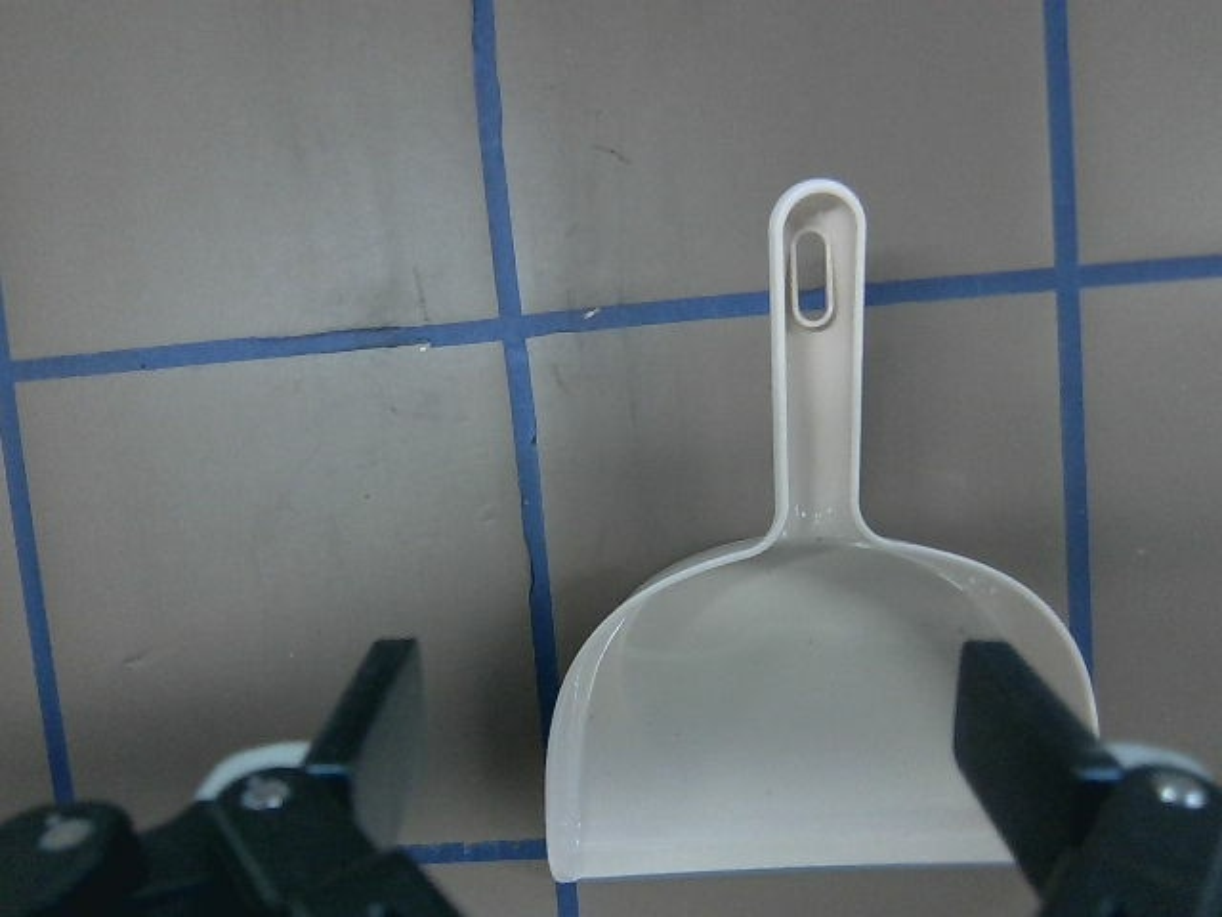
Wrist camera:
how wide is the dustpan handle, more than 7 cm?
nope
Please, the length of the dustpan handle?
about 15.4 cm
